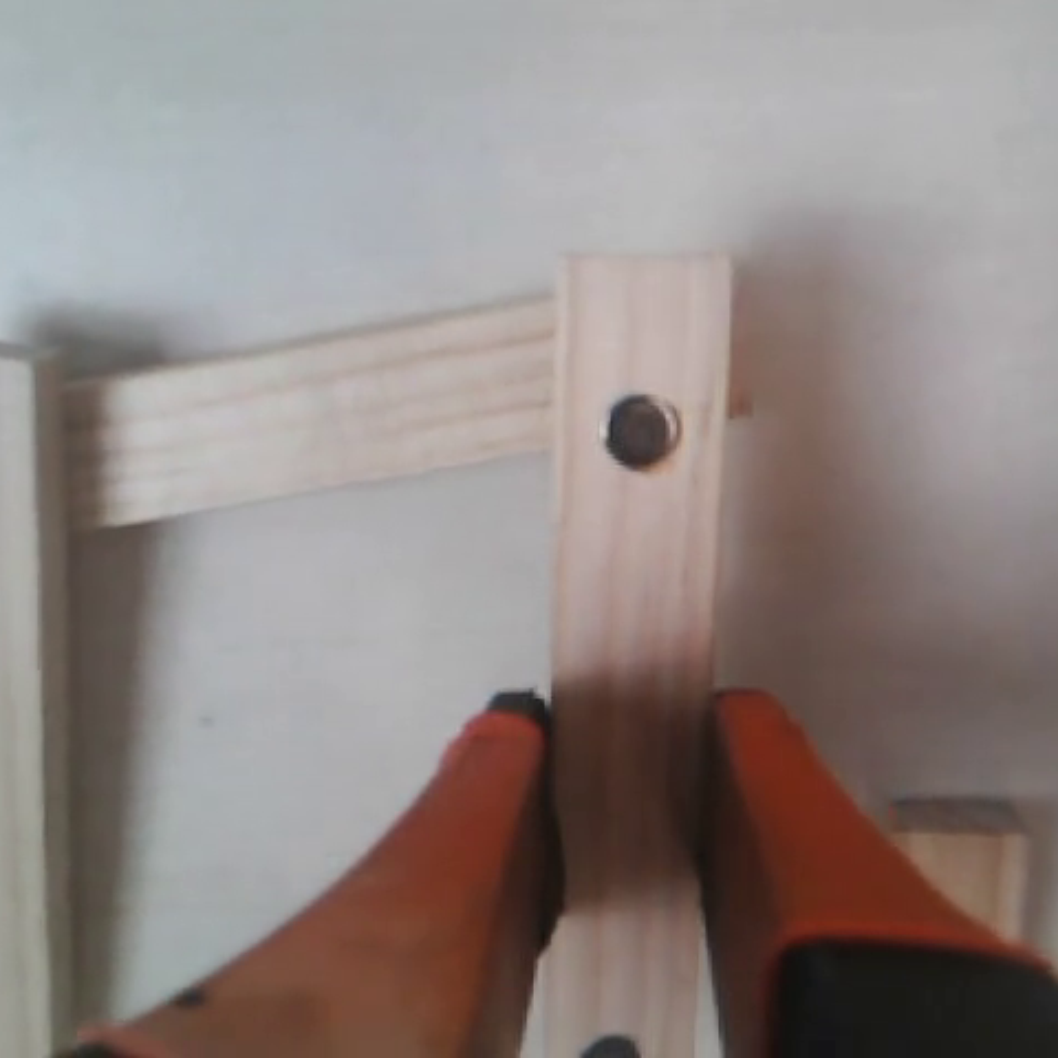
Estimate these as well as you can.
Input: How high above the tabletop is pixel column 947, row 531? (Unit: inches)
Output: roughly 0.0 inches
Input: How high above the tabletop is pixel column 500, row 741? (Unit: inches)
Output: roughly 1.6 inches
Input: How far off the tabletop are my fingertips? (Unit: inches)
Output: roughly 0.9 inches
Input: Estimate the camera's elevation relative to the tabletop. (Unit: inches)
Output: roughly 5.2 inches
